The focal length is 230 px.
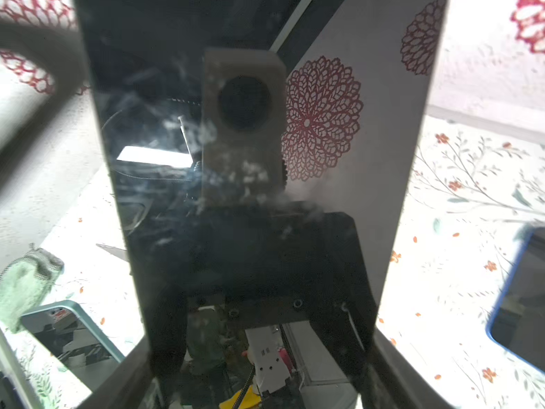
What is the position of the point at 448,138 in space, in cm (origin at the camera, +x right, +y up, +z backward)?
(27.8, 9.7, -37.7)

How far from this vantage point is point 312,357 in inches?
2.87

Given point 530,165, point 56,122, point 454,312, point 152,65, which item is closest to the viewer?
point 152,65

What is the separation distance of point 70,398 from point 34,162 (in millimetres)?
434

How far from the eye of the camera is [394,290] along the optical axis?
323 mm

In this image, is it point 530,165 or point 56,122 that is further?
point 56,122

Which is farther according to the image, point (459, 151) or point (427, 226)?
point (459, 151)

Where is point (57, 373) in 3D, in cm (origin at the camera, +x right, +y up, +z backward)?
(-36.6, -26.8, -38.7)

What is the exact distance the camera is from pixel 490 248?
1.037 ft

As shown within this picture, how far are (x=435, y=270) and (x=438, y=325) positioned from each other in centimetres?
6.2

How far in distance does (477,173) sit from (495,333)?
0.20m

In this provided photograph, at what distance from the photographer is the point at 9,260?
1.692ft

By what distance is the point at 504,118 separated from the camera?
0.39m

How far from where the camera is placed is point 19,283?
446mm

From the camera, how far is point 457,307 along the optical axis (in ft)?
0.99

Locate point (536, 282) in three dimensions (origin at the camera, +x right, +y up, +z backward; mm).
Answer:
(311, -86, -289)

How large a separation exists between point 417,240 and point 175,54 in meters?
0.37

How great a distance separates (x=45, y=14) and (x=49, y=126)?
0.19 metres

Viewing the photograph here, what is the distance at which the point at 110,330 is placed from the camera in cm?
39.3

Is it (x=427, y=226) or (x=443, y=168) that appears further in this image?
(x=443, y=168)

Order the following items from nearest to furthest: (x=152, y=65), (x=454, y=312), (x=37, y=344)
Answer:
(x=152, y=65) → (x=454, y=312) → (x=37, y=344)

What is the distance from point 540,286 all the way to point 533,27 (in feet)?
0.96

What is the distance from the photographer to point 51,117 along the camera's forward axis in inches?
18.78
